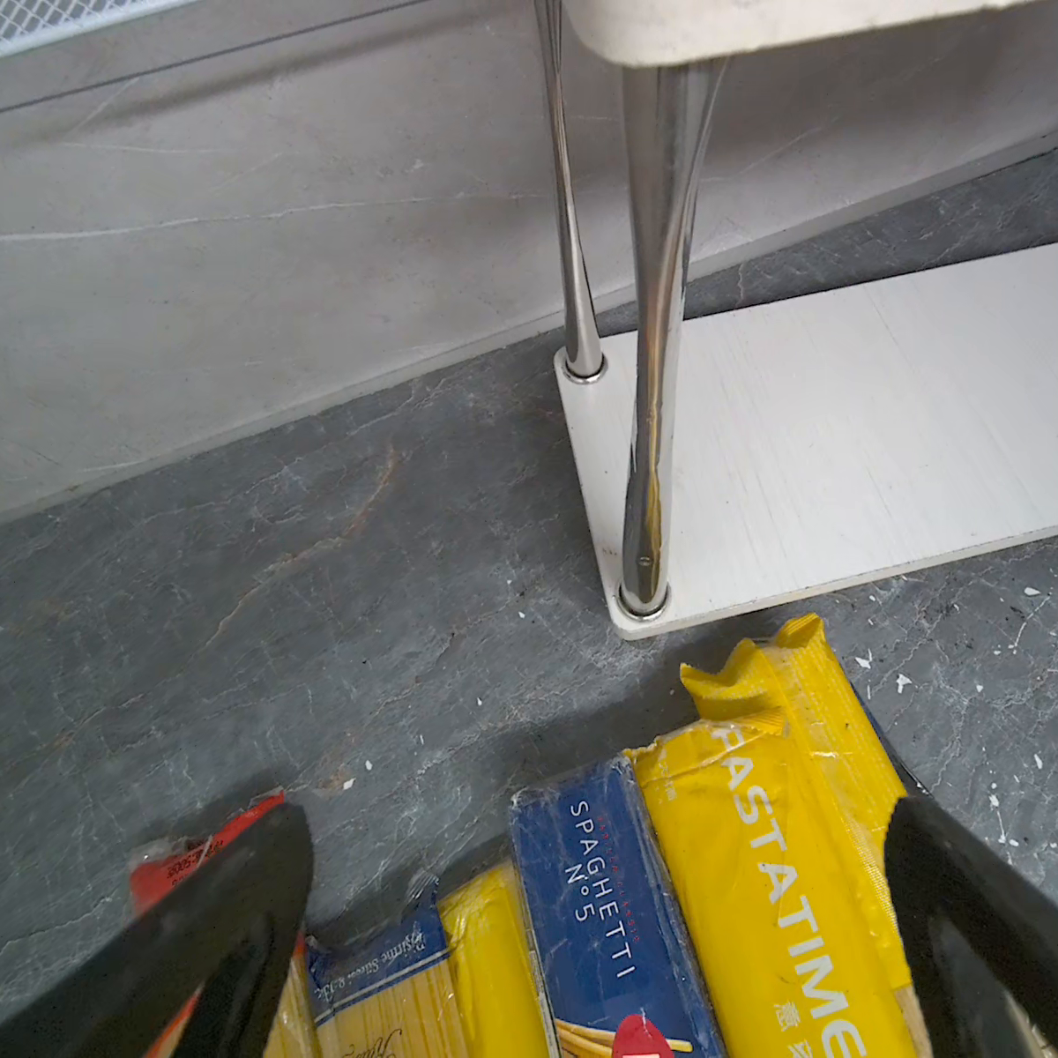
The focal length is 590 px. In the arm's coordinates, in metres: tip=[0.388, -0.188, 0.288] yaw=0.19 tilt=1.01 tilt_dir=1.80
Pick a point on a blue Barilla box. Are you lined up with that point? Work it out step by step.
Blue Barilla box: pixel (607, 906)
Going straight down, the gripper lands at: (623, 870)
Offset right in the picture ~ -0.009 m
Offset up in the picture ~ -0.013 m
Picture right, in the arm's axes = (cos(yaw), sin(yaw)) = (cos(0.19), sin(0.19)) = (0.982, 0.189)
Picture up, in the arm's axes = (-sin(yaw), cos(yaw)) = (-0.189, 0.982)
Move = offset right * picture right + offset up * picture up = -0.009 * (0.982, 0.189) + (-0.013) * (-0.189, 0.982) = (-0.006, -0.014) m
Target = tip + move = (0.388, -0.188) + (-0.006, -0.014) = (0.382, -0.202) m
Distance to move = sqrt((-0.006)**2 + (-0.014)**2) = 0.015 m
Lined up (within 0.02 m)? 0.015 < 0.02, so yes
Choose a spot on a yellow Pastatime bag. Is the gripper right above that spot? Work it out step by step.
Yellow Pastatime bag: pixel (771, 871)
Going straight down, the gripper lands at: (623, 870)
Offset right in the picture ~ 0.067 m
Offset up in the picture ~ -0.001 m
Picture right, in the arm's axes = (cos(yaw), sin(yaw)) = (cos(0.19), sin(0.19)) = (0.982, 0.189)
Picture up, in the arm's axes = (-sin(yaw), cos(yaw)) = (-0.189, 0.982)
Move = offset right * picture right + offset up * picture up = 0.067 * (0.982, 0.189) + (-0.001) * (-0.189, 0.982) = (0.066, 0.012) m
Target = tip + move = (0.388, -0.188) + (0.066, 0.012) = (0.454, -0.176) m
Distance to move = sqrt(0.066**2 + 0.012**2) = 0.067 m
Lined up (within 0.02 m)? 0.067 >= 0.02, so no
